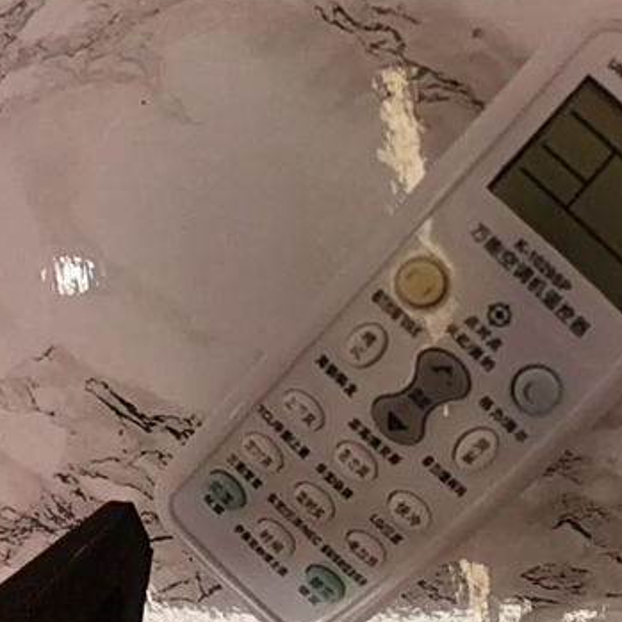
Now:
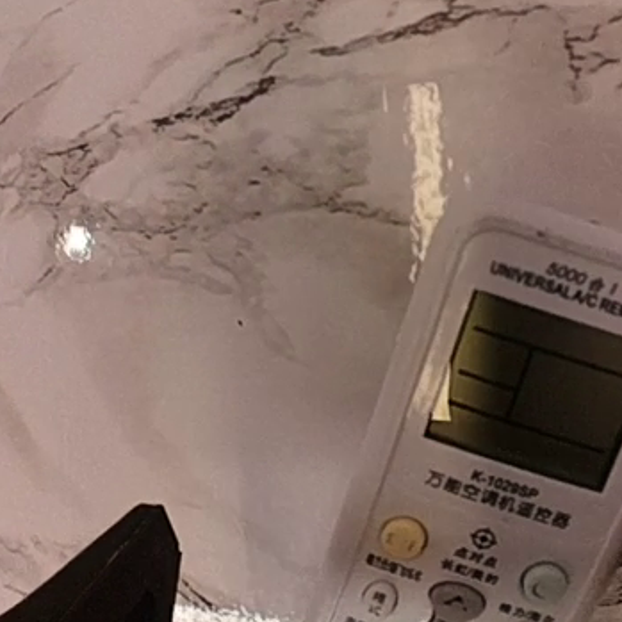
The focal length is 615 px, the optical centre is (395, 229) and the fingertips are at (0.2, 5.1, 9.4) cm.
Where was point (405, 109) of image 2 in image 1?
out of view
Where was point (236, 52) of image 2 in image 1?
out of view
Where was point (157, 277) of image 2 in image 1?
[78, 84]
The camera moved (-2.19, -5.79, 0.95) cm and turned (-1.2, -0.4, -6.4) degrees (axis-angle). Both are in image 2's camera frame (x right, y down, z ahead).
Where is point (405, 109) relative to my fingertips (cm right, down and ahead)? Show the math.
In image 1: out of view, so can't triangulate
Depth by eye ≈ 11.9 cm
Right of the camera = (x - centre x) × depth / focal length = (405 - 395) × 11.9 / 615 = 0.2 cm
Down from the camera = (y - centre y) × depth / focal length = (109 - 229) × 11.9 / 615 = -2.3 cm
From the fingertips = (right, down, depth) - fingertips = (0.2, -2.3, 11.9) - (0.2, 5.1, 9.4) = (0.0, -7.4, 2.5) cm
Between the fingers? no
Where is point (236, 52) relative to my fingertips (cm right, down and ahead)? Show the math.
In image 1: out of view, so can't triangulate
Depth by eye ≈ 12.6 cm
Right of the camera ≈ -3.4 cm
Down from the camera ≈ -3.8 cm
From the fingertips = (right, down, depth) - fingertips = (-3.4, -3.8, 12.6) - (0.2, 5.1, 9.4) = (-3.6, -8.9, 3.2) cm
Between the fingers? no
